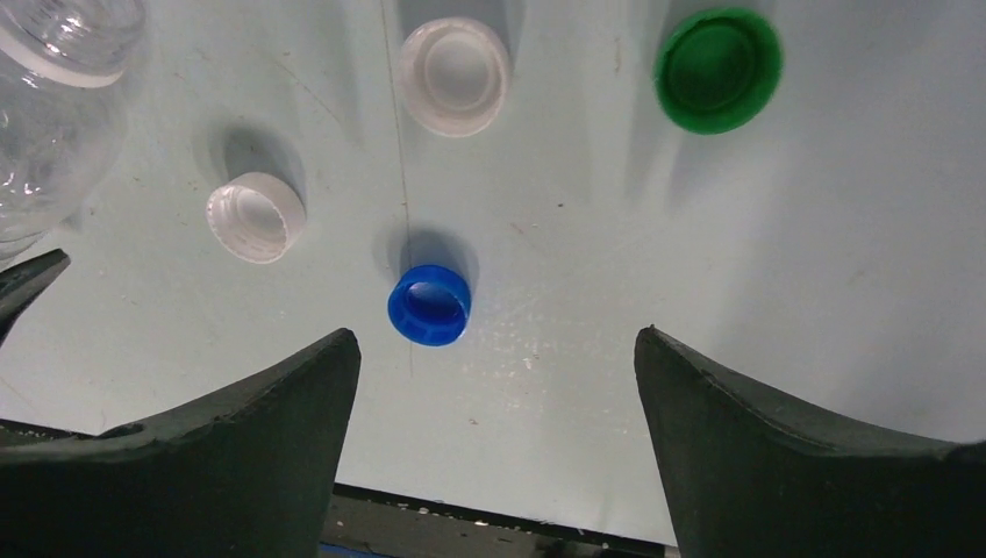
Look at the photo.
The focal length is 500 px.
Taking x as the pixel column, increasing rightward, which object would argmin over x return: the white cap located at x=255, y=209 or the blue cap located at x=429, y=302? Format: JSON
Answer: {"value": "the white cap"}
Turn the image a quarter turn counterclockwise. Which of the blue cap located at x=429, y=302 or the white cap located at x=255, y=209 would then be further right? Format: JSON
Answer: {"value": "the blue cap"}
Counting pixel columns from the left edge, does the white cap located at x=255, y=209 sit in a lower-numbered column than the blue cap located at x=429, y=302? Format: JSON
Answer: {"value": "yes"}
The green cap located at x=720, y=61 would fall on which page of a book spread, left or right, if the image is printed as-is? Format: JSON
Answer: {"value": "right"}
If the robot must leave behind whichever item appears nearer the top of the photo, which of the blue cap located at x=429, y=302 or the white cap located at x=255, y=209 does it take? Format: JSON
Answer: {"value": "the blue cap"}
